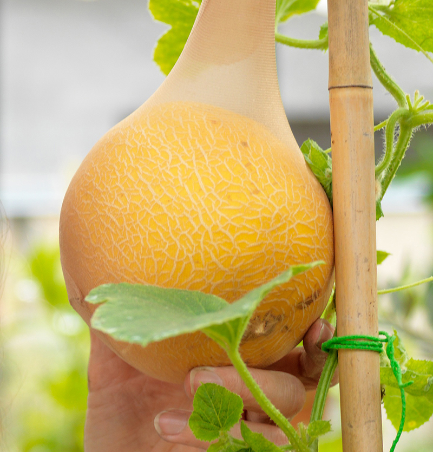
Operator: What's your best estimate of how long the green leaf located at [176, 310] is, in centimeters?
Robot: 9.3
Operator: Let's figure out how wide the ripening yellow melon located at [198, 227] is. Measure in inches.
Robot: 5.1
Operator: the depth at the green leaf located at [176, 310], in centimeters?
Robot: 33.8
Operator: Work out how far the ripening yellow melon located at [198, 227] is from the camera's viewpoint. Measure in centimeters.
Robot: 37.8
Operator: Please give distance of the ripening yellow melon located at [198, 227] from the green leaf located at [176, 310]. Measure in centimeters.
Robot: 5.3
